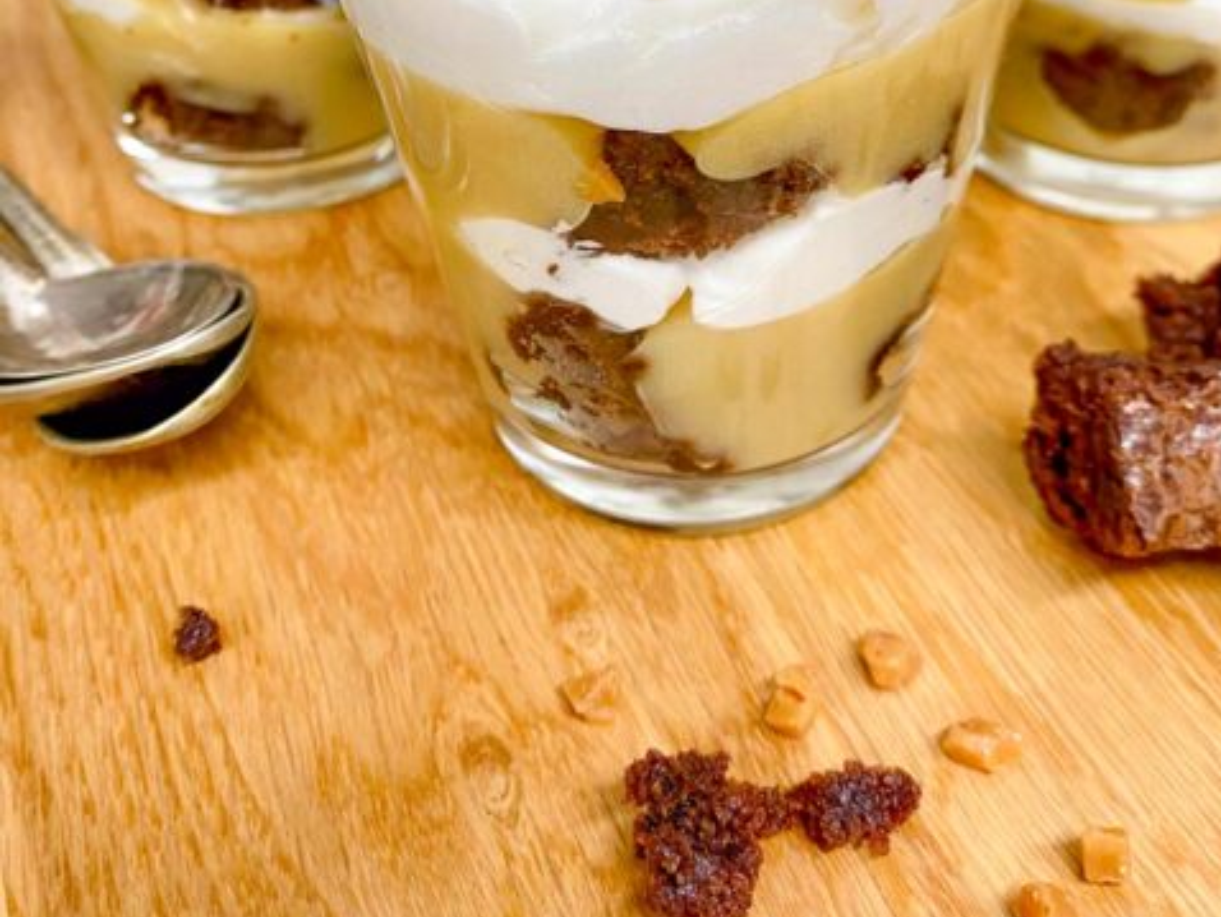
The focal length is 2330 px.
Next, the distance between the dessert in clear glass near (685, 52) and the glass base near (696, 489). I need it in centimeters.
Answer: About 7.0 cm.
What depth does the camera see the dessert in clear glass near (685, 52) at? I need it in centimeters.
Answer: 24.1 cm from the camera.
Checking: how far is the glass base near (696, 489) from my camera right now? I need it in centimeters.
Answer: The glass base near (696, 489) sits about 28.7 cm away.
